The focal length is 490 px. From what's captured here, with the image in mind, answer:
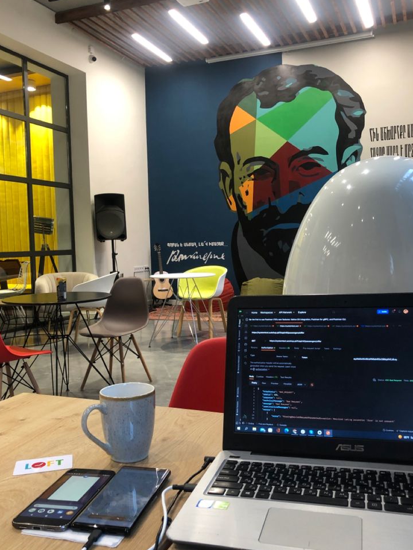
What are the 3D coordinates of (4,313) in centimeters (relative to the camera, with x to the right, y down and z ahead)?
(-246, 48, 602)

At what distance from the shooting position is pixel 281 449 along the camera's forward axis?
76cm

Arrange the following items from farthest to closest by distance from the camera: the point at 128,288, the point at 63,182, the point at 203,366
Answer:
the point at 63,182 → the point at 128,288 → the point at 203,366

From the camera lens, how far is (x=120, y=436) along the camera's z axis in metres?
0.79

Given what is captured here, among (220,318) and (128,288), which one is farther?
(220,318)

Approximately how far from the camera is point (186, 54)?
7.95 m

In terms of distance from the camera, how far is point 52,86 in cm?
706

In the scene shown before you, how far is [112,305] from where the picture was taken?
4117 mm

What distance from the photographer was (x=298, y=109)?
7.70 metres

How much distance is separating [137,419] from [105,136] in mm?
7354

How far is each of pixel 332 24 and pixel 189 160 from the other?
3.00m

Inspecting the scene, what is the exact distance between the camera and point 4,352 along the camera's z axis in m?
2.91

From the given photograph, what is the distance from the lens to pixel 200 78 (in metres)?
8.30

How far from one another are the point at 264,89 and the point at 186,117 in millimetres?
1422

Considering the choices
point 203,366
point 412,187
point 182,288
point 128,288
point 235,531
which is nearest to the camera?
point 235,531

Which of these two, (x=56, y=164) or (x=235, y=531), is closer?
(x=235, y=531)

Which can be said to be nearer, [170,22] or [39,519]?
[39,519]

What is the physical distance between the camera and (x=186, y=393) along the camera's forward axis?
1.37 metres

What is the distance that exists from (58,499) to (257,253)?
7.45 m

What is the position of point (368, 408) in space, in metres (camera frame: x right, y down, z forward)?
(0.24, 0.20, 0.74)

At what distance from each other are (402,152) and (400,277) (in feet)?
22.6

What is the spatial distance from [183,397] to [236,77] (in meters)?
7.61

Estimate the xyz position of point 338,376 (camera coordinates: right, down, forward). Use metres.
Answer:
(0.20, 0.16, 0.76)
